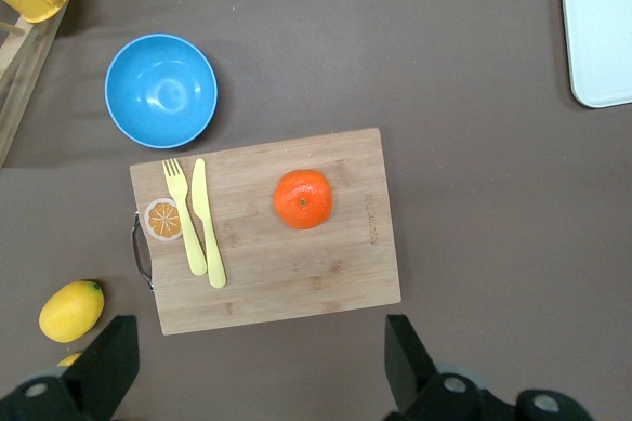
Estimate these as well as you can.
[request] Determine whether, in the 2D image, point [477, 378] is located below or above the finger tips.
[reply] Below
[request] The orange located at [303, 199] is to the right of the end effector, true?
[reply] Yes
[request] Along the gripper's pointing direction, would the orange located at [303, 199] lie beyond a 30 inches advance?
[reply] No
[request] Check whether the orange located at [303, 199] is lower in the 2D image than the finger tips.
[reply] No
